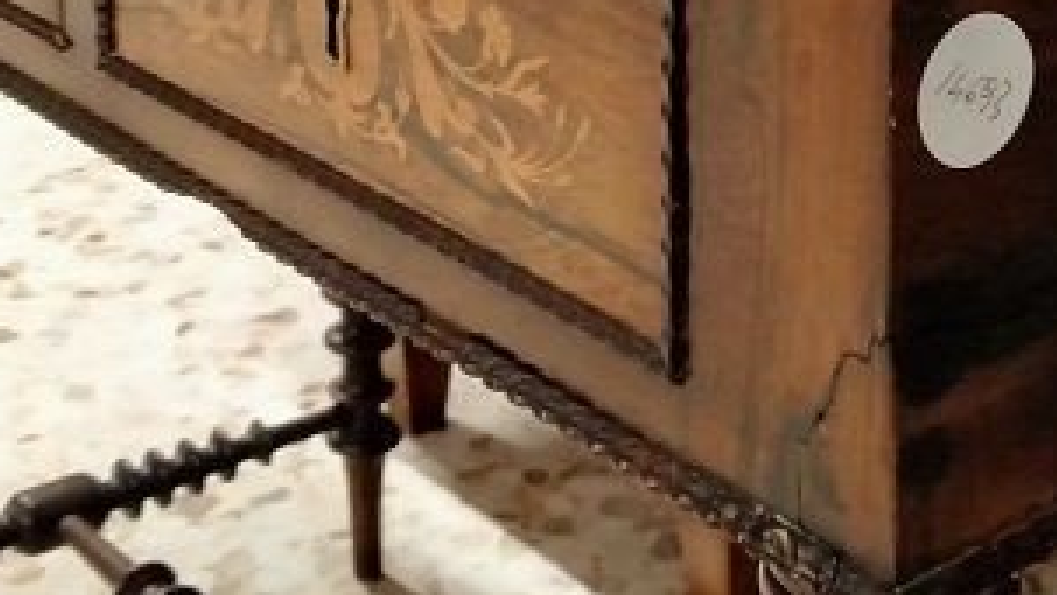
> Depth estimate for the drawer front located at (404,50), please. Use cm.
96.7 cm
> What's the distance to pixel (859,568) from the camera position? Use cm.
86.5 cm
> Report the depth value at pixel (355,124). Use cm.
99.6 cm
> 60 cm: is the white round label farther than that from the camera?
yes
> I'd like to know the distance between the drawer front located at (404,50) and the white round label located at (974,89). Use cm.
19.1 cm
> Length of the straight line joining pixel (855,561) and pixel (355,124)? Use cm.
21.1 cm
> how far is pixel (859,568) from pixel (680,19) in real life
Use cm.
13.6 cm
